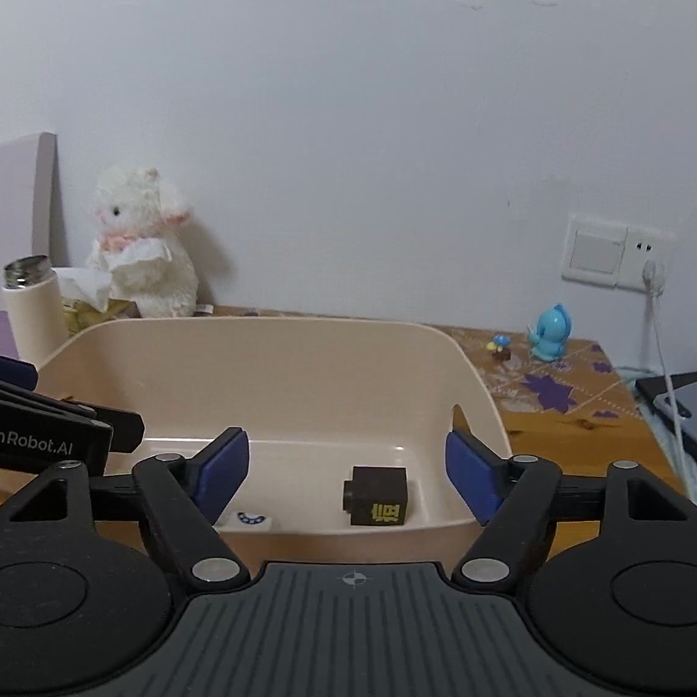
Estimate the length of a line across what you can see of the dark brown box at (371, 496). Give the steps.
Real span ≈ 4.7 cm
Edges: (342, 496), (408, 496)
Span in pixels = 408 - 342 = 66 px
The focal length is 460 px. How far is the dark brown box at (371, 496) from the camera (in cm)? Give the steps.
Distance from the camera = focal length * real span / span in pixels = 460 * 4.7 / 66 = 32.8 cm
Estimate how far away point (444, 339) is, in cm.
33.3
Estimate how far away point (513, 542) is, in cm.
6.5
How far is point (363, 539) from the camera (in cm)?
17.4
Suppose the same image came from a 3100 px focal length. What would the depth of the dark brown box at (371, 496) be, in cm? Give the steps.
Distance from the camera = focal length * real span / span in pixels = 3100 * 4.7 / 66 = 220.8 cm
